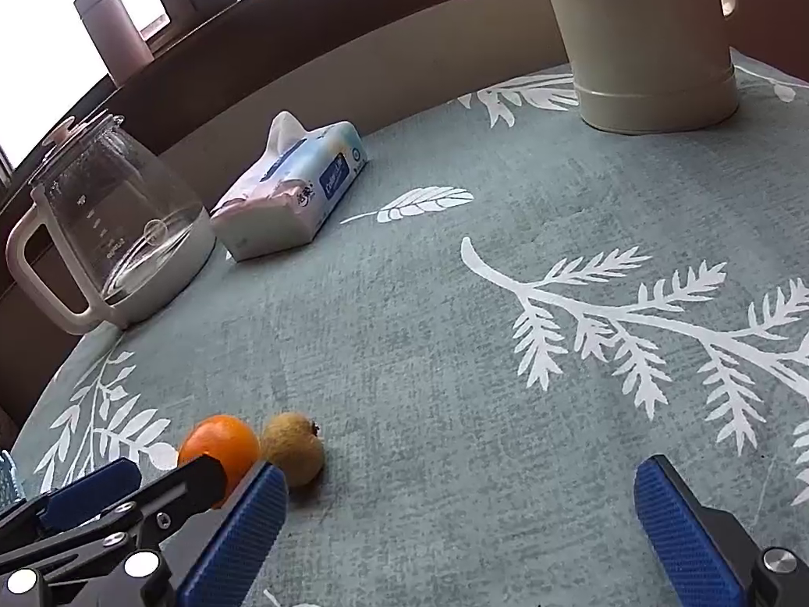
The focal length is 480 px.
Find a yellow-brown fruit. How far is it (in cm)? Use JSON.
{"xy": [295, 446], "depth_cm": 17.3}
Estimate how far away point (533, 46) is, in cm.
48.9
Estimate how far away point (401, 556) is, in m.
0.14
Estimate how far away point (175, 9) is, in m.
0.51
